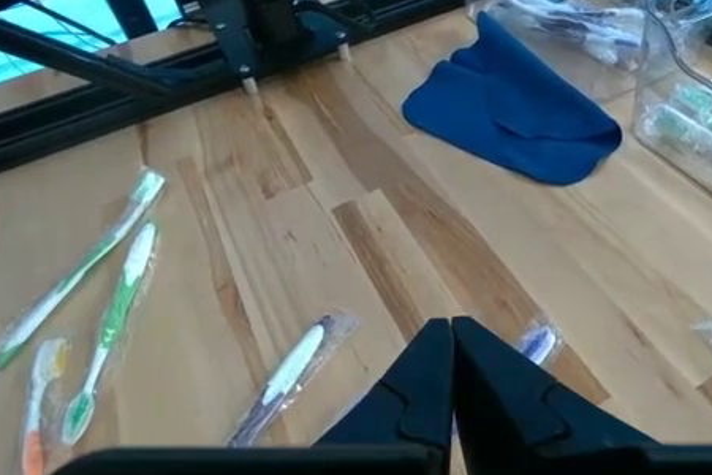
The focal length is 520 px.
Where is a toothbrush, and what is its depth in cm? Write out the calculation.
Location: (116, 317)
Edges: (66, 444), (154, 223)
Span in the image = sqrt((154 - 66)**2 + (444 - 223)**2) = 238 px
Real span ~ 17.3 cm
Distance from the camera = focal length * real span / span in the image = 520 * 17.3 / 238 = 37.8 cm
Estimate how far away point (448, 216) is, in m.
0.395
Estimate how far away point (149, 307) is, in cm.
36.7
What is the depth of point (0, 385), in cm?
33.8
